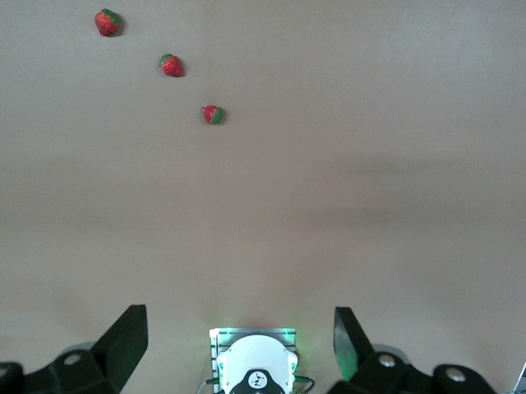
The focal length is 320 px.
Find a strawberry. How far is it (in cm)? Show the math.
Position in the image: (107, 20)
Endpoints: (97, 26), (117, 17)
Size in pixels = sqrt((117 - 97)^2 + (26 - 17)^2) = 22 px
True size: about 3.4 cm
Distance = focal length * true size / size in pixels = 320 * 3.4 / 22 = 49.5 cm
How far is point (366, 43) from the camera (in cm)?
51.9
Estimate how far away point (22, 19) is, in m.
0.499
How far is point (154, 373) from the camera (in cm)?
76.4
